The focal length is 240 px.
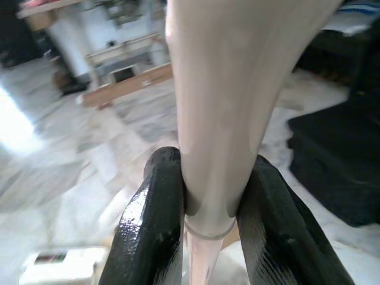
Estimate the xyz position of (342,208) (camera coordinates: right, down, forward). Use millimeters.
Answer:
(526, 228, 830)

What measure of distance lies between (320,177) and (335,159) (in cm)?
11.1

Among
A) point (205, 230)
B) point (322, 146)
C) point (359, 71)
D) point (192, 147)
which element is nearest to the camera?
point (192, 147)

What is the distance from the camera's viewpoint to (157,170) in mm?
74

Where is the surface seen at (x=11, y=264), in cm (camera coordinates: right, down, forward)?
(-72.3, 48.3, 95.0)

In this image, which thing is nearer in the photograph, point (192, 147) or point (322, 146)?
point (192, 147)

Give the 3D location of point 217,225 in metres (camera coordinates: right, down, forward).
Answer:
(0.009, 0.031, 0.090)

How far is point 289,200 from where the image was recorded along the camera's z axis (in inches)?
2.54

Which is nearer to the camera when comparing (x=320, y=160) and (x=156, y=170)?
(x=156, y=170)

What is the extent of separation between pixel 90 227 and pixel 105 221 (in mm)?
66

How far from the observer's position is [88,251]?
89.0cm

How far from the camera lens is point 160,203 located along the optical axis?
0.06 m

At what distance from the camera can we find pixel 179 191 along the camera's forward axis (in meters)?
0.07

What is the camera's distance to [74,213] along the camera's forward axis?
42.97 inches

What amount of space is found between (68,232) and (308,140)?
1.03 m

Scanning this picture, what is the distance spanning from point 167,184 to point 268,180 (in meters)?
0.03

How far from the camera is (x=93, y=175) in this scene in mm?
1261

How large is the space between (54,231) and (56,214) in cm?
10.2

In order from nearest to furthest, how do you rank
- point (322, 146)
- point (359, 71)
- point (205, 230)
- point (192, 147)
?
point (192, 147) → point (205, 230) → point (322, 146) → point (359, 71)

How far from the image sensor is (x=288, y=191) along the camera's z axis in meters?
0.07

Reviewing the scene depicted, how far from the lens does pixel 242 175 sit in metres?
0.07

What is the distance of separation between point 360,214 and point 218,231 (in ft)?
3.03

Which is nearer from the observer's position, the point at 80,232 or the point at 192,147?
the point at 192,147
